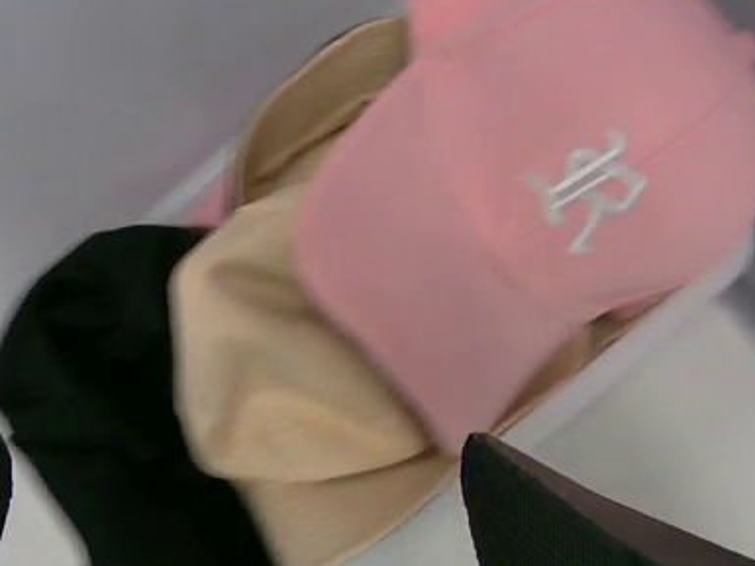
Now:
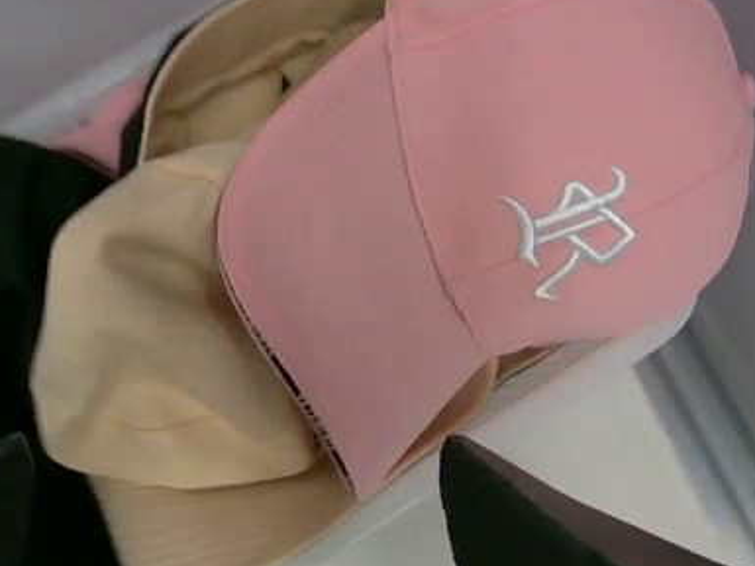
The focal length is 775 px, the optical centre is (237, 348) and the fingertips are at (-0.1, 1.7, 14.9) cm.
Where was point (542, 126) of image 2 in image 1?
[543, 113]
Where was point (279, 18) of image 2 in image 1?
[336, 85]
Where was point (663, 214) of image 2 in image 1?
[666, 159]
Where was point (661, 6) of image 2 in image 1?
out of view
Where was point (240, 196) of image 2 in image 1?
[310, 219]
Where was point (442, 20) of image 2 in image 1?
[453, 53]
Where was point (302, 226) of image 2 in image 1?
[363, 233]
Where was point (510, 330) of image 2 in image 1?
[562, 288]
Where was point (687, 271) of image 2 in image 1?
[718, 204]
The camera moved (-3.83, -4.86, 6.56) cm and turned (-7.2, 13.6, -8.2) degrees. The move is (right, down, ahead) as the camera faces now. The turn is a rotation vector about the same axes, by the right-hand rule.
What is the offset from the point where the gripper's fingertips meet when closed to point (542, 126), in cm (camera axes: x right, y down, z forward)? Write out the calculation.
Match in image 1: (543, 113)
Lens distortion: small
With the camera's turn undone = (543, 113) rotated by (7.2, -13.6, 8.2) degrees = (390, 55)
Shift in x = 390 − 542 = -152 px
Pixels from centre = 390 − 237 = 153 px
Depth = (focal length × move right − pixels from centre × move ahead) / shift = (775 × (-3.83) − 153 × 6.56) / (-152) = (-2968.25 − 1003.68) / (-152) = -3971.93 / (-152) = 26.1 cm
Right of the camera = (x − centre x) × depth / focal length = (542 − 237) × 26.1 / 775 = 10.3 cm
Down from the camera = (y − centre y) × depth / focal length = (126 − 348) × 26.1 / 775 = -7.5 cm
Offset = (right, down, depth) − fingertips = (10.3, -7.5, 26.1) − (-0.1, 1.7, 14.9) = (10.4, -9.2, 11.2) cm
Between the fingers? no
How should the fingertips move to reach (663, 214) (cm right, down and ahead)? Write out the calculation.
Match in image 1: (666, 159)
Lens distortion: small
With the camera's turn undone = (666, 159) rotated by (7.2, -13.6, 8.2) degrees = (487, 124)
Shift in x = 487 − 663 = -176 px
Pixels from centre = 487 − 237 = 250 px
Depth = (focal length × move right − pixels from centre × move ahead) / shift = (775 × (-3.83) − 250 × 6.56) / (-176) = (-2968.25 − 1640) / (-176) = -4608.25 / (-176) = 26.2 cm
Right of the camera ≈ 14.6 cm
Down from the camera ≈ -4.5 cm
Offset = (right, down, depth) − fingertips = (14.6, -4.5, 26.2) − (-0.1, 1.7, 14.9) = (14.7, -6.2, 11.3) cm
Between the fingers? no
